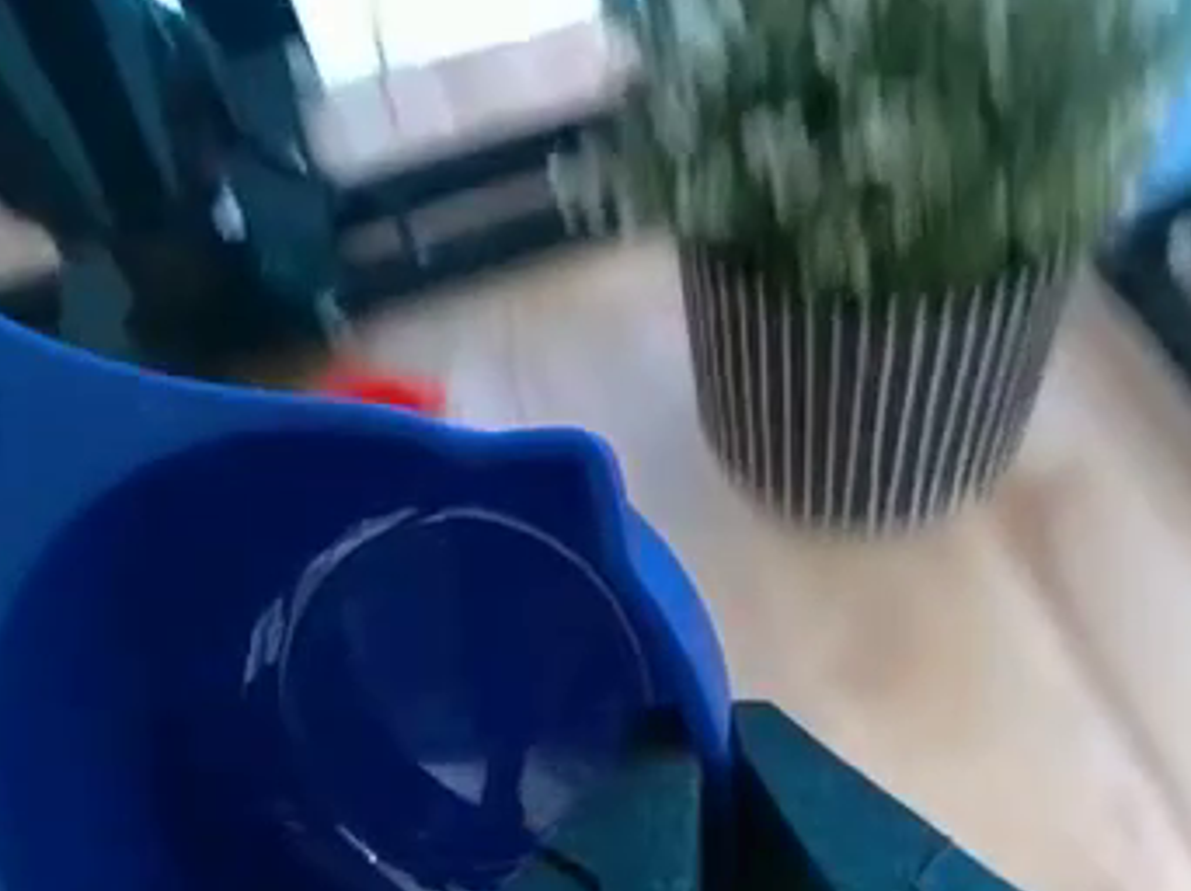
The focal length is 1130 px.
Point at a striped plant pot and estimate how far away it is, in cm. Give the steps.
Pixel: (868, 395)
Endpoints: (698, 384), (1032, 400)
Size in pixels = √((1032 - 698)² + (400 - 384)²) = 334 px
Real size ≈ 11.5 cm
Depth = focal length × real size / size in pixels = 1130 × 11.5 / 334 = 38.9 cm
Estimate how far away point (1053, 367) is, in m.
0.456
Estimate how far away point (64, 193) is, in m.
0.213
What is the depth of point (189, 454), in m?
0.107
